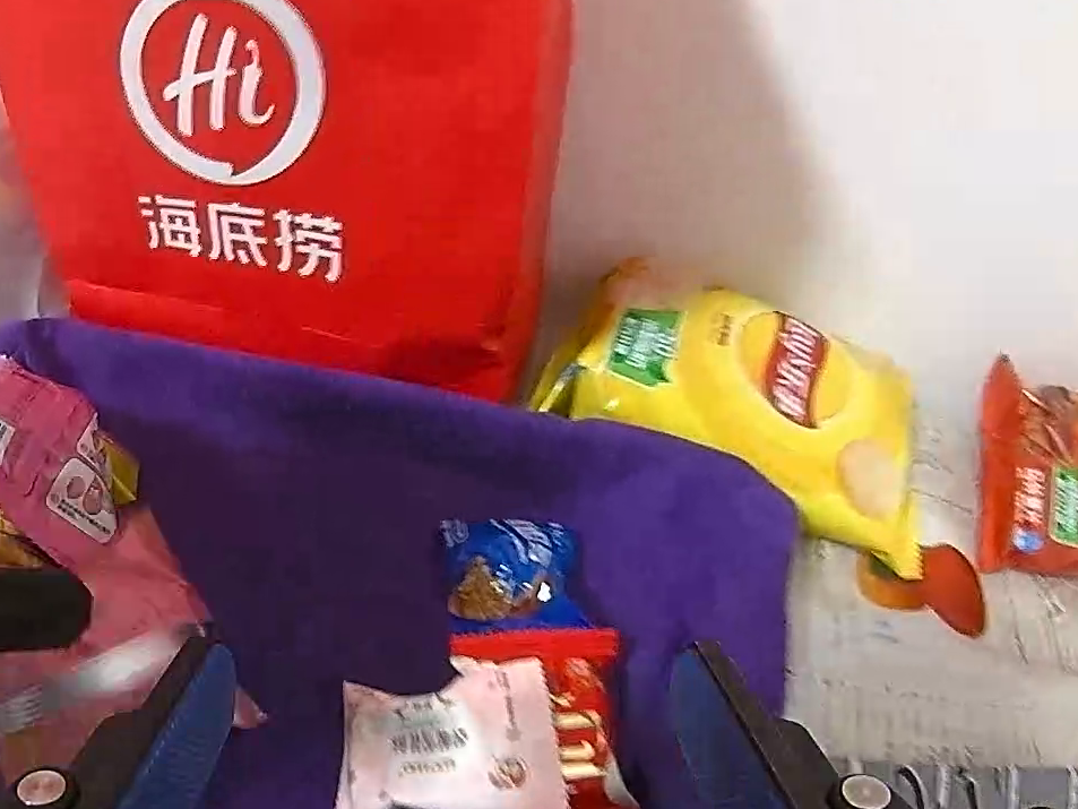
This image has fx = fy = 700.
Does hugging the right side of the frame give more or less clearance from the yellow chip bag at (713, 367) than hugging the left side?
less

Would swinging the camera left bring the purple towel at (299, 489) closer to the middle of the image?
yes

